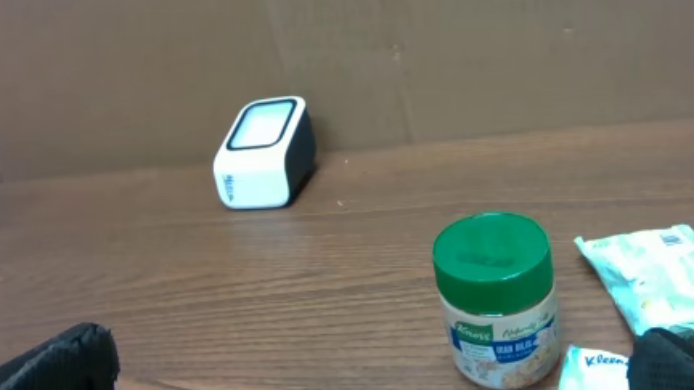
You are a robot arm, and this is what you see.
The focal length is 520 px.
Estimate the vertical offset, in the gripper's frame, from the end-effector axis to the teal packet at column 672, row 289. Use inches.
down by 5.0
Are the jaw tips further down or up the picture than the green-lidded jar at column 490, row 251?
down
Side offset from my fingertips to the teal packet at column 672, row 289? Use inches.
right by 6.7
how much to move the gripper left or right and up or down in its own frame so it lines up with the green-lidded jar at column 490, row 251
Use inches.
right by 2.2, down by 3.6
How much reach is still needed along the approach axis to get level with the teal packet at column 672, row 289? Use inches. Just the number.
7.0
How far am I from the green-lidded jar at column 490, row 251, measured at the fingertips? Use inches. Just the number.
7.8
